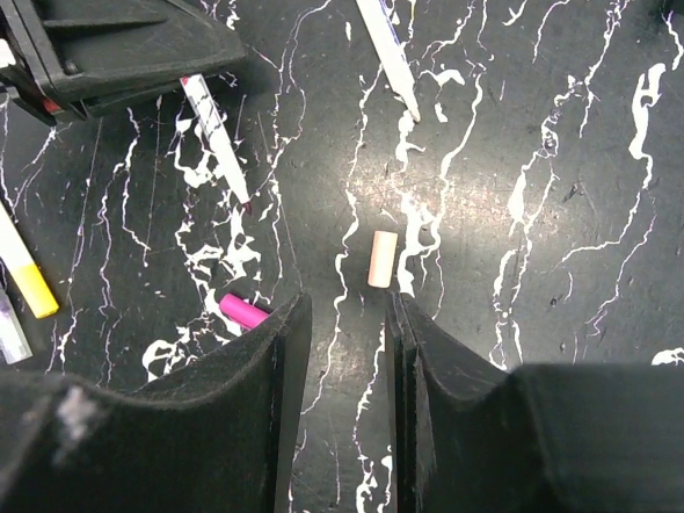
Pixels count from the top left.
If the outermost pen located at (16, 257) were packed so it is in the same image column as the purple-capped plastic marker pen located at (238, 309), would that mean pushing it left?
No
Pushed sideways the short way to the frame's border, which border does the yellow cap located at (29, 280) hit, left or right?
Left
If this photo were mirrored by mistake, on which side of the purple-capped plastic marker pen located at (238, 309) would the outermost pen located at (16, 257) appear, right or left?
Right
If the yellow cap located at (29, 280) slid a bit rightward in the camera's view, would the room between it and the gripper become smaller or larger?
Smaller
